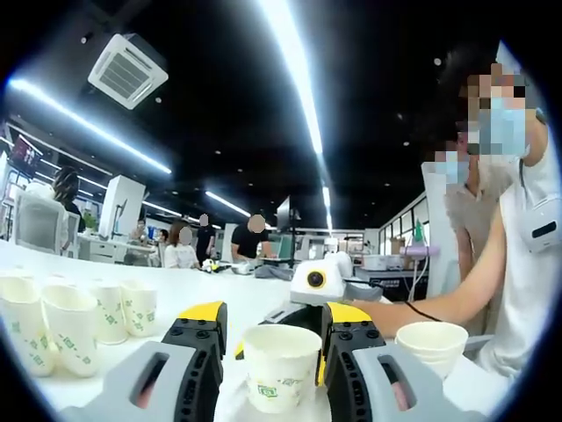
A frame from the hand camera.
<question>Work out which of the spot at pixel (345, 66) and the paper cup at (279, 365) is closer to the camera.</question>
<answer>The paper cup at (279, 365).</answer>
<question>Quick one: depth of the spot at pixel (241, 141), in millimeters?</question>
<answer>2813 mm.</answer>
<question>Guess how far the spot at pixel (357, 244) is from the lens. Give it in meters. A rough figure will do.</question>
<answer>5.26 m.</answer>
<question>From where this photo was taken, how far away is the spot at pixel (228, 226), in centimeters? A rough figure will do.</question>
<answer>585 cm.</answer>
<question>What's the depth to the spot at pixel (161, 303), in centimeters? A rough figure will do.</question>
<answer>37 cm.</answer>
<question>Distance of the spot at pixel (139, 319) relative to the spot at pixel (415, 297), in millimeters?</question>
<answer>3402 mm.</answer>
